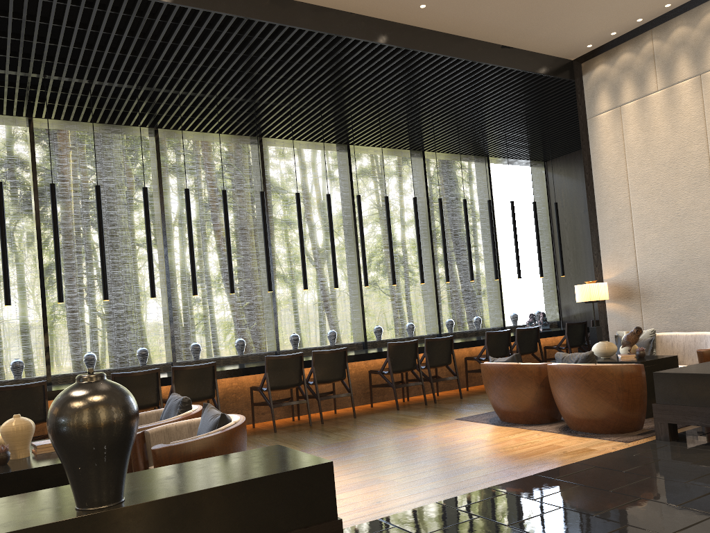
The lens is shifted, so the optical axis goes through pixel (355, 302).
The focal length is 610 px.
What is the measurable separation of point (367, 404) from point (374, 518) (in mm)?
4743

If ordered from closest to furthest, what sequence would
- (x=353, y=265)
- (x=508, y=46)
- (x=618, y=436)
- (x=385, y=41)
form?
1. (x=618, y=436)
2. (x=385, y=41)
3. (x=508, y=46)
4. (x=353, y=265)

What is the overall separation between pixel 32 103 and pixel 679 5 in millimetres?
7502

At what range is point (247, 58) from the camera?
6.38m

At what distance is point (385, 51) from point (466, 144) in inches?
162

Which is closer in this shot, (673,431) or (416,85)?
(673,431)

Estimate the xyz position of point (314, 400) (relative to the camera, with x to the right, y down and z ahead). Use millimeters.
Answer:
(-517, 1237, 7820)

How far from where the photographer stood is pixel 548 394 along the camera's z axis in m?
5.67

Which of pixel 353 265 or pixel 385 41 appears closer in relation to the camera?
pixel 385 41

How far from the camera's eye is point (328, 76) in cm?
703

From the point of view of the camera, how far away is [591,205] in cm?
771

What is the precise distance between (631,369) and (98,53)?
605 centimetres

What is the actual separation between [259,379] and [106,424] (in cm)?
537

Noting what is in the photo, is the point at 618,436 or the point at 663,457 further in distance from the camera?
the point at 618,436

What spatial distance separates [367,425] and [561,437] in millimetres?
2143

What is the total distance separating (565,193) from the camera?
11740 mm

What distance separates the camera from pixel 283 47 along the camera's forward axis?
20.8ft

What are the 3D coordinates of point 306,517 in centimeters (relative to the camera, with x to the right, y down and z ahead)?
(-20, 88, 251)

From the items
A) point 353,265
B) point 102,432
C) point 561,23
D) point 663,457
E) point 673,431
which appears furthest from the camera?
point 353,265

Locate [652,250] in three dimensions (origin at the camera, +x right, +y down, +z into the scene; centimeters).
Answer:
(342, -60, 705)

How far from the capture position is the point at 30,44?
617 cm

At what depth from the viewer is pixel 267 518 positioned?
7.97 feet

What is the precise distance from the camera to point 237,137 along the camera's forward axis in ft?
29.2
